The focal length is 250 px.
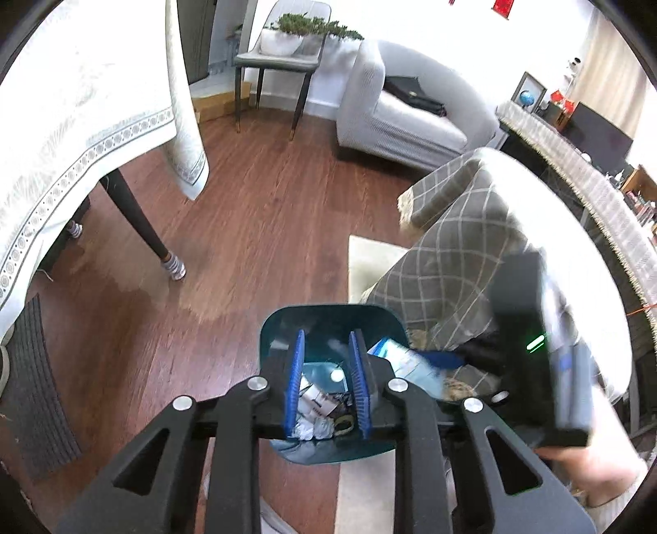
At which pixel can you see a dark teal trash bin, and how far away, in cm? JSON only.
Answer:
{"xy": [271, 329], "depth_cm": 36.1}

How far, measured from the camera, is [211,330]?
0.58m

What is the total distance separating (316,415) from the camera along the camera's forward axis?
0.49 meters

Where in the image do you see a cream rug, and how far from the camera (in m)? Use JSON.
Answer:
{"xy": [366, 263], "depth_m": 0.825}

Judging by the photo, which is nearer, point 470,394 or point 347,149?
point 470,394

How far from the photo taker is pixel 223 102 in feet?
3.88

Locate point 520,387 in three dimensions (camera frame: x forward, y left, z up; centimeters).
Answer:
(8.4, -9.3, -5.5)

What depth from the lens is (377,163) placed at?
48.99 inches

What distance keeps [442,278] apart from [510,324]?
9.77 inches

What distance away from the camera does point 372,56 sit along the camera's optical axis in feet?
2.37

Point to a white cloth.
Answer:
(61,123)

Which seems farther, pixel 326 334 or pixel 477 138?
pixel 477 138

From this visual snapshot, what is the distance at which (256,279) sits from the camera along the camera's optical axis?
695 mm

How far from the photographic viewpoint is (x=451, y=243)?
0.928 ft

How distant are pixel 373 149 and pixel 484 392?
1.09 meters

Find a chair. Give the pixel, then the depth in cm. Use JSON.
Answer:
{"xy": [279, 60], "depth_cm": 84.9}

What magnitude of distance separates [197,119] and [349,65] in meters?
0.98

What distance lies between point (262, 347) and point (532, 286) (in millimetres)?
324

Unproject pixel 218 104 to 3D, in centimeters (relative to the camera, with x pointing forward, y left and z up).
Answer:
(116.9, 64.6, 100.1)

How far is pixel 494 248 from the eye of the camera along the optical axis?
0.23m

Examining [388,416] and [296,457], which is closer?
[388,416]
